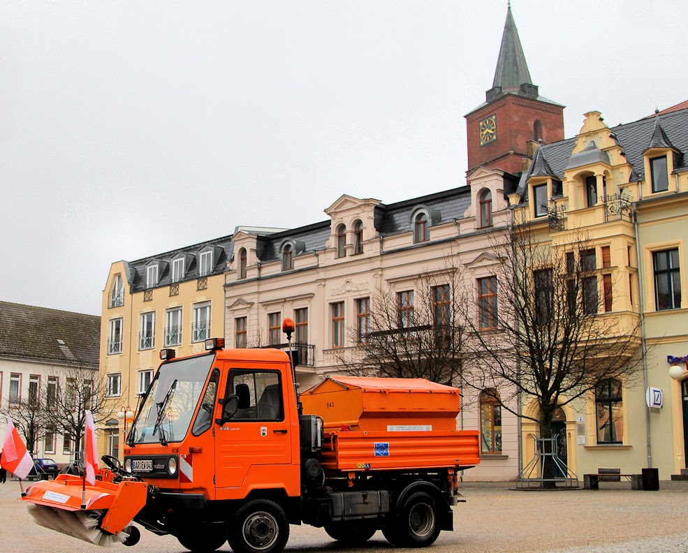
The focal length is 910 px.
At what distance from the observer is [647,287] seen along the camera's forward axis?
30.5m

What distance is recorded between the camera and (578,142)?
1308 inches

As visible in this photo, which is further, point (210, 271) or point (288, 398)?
point (210, 271)

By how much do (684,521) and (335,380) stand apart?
6375mm

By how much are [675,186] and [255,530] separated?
23.2m

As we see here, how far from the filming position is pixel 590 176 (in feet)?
105

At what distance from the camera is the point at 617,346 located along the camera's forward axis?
29547 millimetres

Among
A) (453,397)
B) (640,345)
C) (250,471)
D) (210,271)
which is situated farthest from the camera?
(210,271)

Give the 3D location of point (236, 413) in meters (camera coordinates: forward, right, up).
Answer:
(11.72, -1.39, -1.77)

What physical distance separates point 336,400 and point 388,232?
26.3m

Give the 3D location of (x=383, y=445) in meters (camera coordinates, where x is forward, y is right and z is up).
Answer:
(12.82, 0.56, -2.39)

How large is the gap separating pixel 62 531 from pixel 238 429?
2455mm

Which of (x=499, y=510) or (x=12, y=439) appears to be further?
(x=499, y=510)

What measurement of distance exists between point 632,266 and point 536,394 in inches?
236

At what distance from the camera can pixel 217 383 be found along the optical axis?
11.7 metres

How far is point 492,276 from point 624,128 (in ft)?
24.5

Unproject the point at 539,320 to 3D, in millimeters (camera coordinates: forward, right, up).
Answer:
(28062, 6057, -1352)

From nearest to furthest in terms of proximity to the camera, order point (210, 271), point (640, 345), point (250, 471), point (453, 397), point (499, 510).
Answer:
point (250, 471) → point (453, 397) → point (499, 510) → point (640, 345) → point (210, 271)

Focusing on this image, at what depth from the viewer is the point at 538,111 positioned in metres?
57.7

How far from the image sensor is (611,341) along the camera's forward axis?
29.6 meters

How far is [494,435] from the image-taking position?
113ft

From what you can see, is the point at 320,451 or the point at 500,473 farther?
the point at 500,473

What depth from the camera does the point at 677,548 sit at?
1129 centimetres
